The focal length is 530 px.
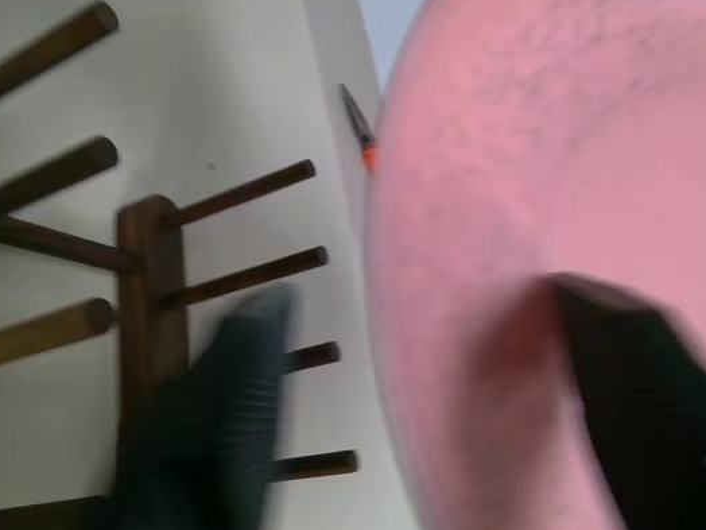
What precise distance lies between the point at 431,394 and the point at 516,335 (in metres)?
0.022

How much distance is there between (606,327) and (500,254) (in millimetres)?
30

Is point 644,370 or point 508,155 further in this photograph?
point 508,155

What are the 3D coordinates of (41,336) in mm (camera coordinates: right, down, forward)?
(-60, 14, 103)

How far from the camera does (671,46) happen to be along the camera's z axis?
0.132m

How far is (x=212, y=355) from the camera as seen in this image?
0.075 metres

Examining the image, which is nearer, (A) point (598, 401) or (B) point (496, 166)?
(A) point (598, 401)

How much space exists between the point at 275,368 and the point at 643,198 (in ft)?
0.315

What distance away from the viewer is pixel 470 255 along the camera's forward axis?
104 millimetres

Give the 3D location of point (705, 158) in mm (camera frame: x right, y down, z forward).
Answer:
(90, -27, 131)

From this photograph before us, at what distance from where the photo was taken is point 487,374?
3.85 inches

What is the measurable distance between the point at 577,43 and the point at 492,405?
85 mm

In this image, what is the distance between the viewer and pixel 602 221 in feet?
0.387

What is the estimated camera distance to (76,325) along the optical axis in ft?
0.329

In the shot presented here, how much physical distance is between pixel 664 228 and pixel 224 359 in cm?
10.6

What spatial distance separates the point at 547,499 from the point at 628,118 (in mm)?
91

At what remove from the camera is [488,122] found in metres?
0.112

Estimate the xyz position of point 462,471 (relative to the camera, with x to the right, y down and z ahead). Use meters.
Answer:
(0.019, 0.036, 0.091)

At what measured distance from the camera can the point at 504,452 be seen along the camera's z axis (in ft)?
0.313

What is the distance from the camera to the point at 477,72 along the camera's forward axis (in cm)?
11.1
